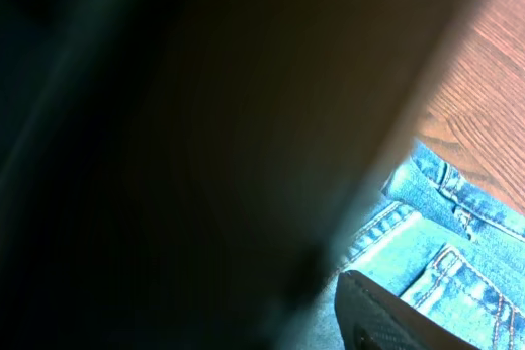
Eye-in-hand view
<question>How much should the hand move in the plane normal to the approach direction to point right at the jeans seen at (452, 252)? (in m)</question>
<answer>Move the gripper 0.110 m to the right and 0.034 m down.</answer>
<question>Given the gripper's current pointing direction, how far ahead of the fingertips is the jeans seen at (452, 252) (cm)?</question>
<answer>About 5.8 cm, forward only.</answer>
